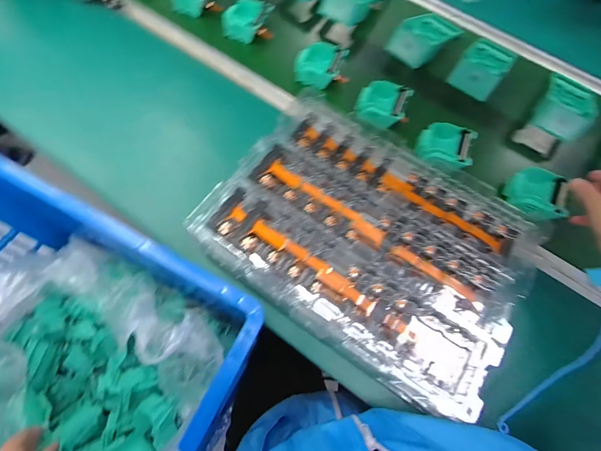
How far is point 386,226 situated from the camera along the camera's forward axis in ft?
1.375

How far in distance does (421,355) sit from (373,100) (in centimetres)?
43.5

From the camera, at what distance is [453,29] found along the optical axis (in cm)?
69.5

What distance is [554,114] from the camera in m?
0.585

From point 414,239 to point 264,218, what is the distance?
0.655ft

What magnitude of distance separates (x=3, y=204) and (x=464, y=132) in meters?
0.781

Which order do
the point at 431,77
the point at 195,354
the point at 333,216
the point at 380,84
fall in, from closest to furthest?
the point at 333,216 → the point at 195,354 → the point at 380,84 → the point at 431,77

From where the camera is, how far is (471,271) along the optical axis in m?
0.395

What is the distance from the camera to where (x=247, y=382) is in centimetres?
60.4

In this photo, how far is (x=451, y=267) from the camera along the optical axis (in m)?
0.404

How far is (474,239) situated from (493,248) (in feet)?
0.092

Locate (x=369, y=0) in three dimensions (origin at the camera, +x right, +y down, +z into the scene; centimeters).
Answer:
(15.1, -49.0, 68.2)

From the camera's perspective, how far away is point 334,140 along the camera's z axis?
482 millimetres

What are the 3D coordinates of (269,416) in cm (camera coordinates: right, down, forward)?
(-4.9, 29.8, 48.9)

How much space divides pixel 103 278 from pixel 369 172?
0.484 meters

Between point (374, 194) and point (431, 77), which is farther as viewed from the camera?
point (431, 77)

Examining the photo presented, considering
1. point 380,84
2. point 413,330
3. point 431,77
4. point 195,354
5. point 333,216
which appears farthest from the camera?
point 431,77

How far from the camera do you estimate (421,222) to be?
16.13 inches

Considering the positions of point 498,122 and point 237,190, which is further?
point 498,122

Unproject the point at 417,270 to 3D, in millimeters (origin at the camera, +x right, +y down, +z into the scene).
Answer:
(149, 57, 398)

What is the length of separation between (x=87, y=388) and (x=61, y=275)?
26.2cm

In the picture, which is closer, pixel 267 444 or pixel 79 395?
pixel 267 444

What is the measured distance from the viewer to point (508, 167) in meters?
0.594
